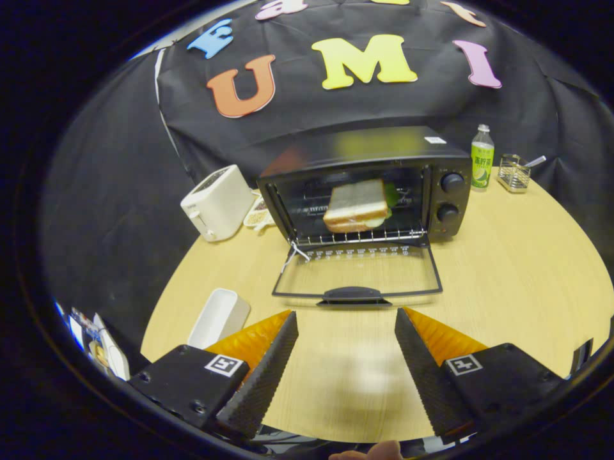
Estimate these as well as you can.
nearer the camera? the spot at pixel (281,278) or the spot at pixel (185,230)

the spot at pixel (281,278)

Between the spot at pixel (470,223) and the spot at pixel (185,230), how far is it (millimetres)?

1141 millimeters

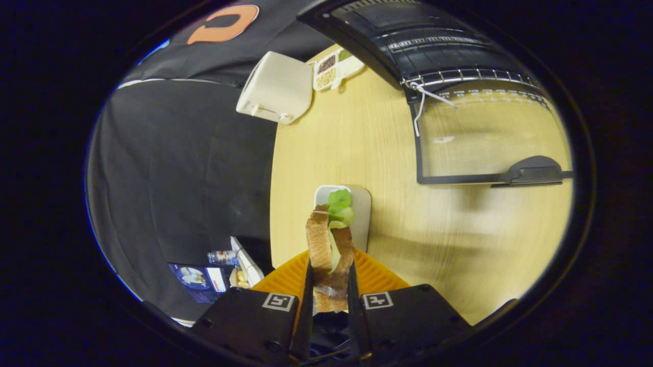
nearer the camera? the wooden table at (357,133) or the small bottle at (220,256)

the wooden table

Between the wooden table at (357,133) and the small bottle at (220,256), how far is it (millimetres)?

1157 millimeters

